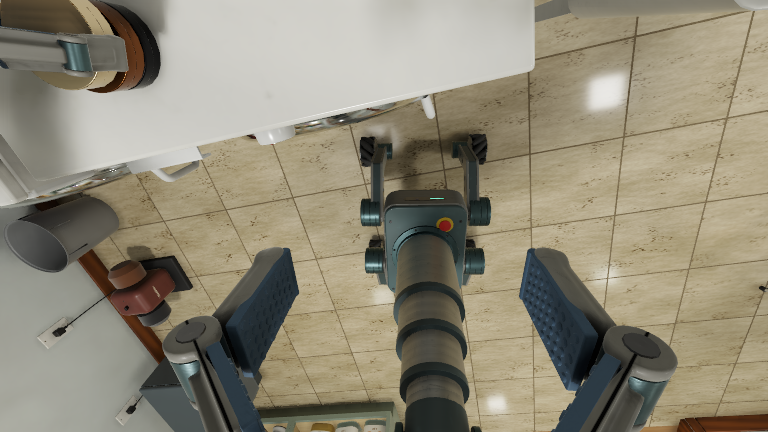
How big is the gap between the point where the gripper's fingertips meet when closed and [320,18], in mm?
266

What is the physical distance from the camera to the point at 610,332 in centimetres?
8.4

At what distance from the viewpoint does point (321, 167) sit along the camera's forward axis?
49.47 inches

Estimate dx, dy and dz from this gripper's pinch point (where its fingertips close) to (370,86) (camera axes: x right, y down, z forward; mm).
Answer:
(-23, -153, 179)

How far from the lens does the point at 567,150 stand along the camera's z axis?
3.784 feet

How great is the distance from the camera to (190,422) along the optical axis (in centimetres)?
159.9

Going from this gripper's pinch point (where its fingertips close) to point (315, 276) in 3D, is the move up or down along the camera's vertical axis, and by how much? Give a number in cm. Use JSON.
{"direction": "down", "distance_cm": 26.9}

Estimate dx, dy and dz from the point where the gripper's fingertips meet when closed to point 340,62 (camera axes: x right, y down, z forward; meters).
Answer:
(-0.051, -0.173, 0.171)

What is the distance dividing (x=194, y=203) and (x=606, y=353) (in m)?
1.576

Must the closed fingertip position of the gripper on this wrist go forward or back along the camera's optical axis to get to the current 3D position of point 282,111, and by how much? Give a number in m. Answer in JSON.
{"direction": "forward", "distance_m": 0.196}

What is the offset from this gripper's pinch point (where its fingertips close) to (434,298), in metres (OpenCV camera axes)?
(0.098, 0.152, 0.529)

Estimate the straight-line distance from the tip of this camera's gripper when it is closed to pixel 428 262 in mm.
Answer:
642

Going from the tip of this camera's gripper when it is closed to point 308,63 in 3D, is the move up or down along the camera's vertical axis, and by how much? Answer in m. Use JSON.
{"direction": "up", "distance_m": 0.173}

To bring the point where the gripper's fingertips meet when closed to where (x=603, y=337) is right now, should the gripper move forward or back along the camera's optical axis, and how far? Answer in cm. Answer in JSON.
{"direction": "back", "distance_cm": 4.5}

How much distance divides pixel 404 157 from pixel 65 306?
1.646 metres

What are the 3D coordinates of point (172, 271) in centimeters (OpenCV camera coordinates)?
(-103.2, 27.1, 152.8)

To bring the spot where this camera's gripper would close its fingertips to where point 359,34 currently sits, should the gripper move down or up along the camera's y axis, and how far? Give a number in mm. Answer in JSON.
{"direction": "up", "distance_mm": 193}

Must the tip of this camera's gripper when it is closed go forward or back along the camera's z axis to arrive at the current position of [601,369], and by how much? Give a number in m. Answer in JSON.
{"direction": "back", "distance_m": 0.058}

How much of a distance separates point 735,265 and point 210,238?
2290 mm

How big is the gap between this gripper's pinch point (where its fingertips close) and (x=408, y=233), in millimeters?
767
